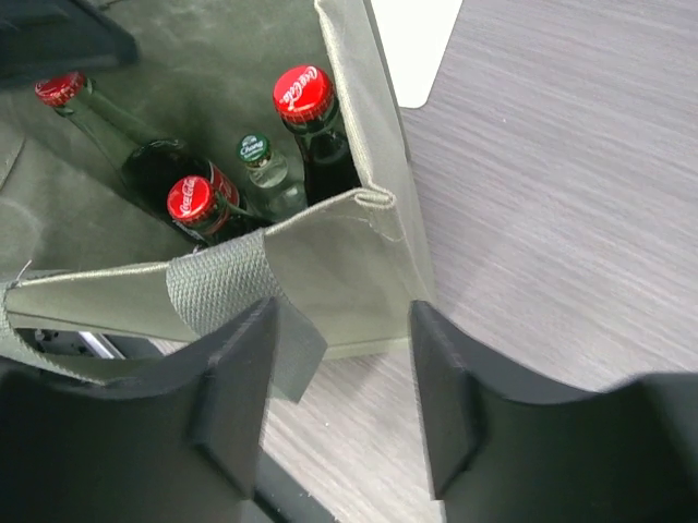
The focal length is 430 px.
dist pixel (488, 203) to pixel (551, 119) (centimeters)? Roughly 12.3 centimeters.
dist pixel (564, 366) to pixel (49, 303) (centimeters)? Roughly 38.7 centimeters.
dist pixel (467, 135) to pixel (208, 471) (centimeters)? Roughly 46.9 centimeters.
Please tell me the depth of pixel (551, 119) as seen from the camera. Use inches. Roughly 18.4 inches.
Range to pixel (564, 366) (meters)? Roughly 0.381 meters.
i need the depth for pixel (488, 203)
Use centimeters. Roughly 45.0 centimeters.
